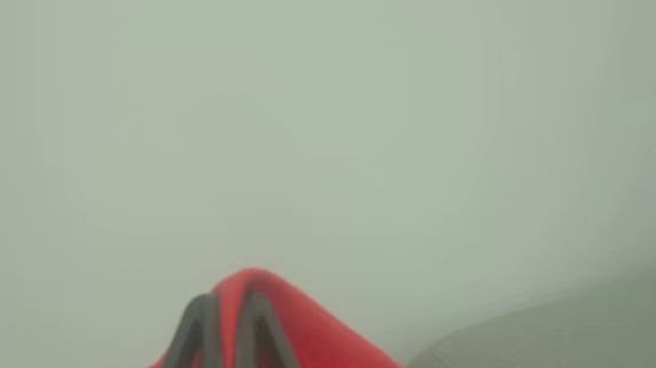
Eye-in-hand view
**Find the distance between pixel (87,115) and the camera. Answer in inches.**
20.3 inches

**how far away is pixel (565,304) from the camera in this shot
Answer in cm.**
73.4 centimeters

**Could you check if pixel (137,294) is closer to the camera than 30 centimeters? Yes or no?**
no

